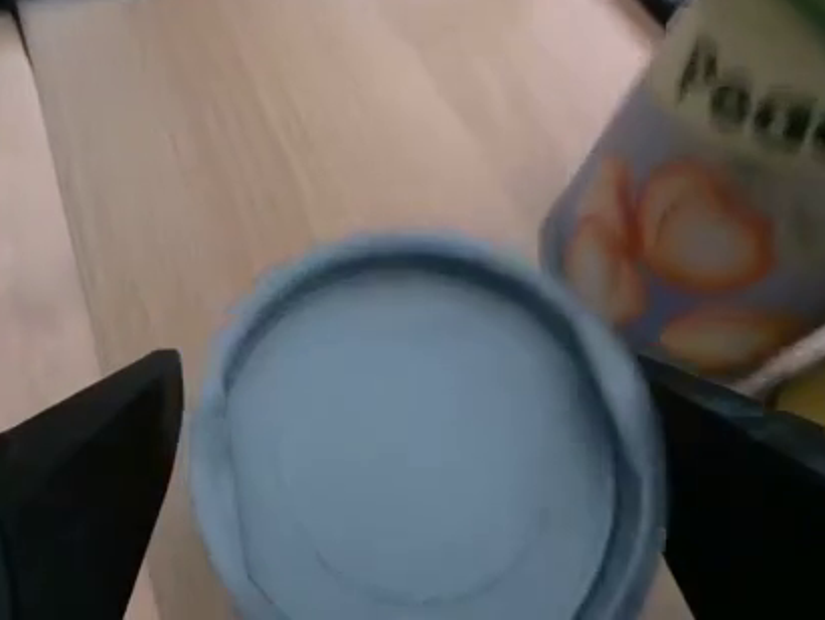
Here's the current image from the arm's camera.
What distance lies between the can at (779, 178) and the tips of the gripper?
About 6.9 centimetres

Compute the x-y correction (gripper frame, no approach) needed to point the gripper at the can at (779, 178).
6.0 centimetres to the right; 3.2 centimetres up

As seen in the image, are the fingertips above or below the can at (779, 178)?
Below

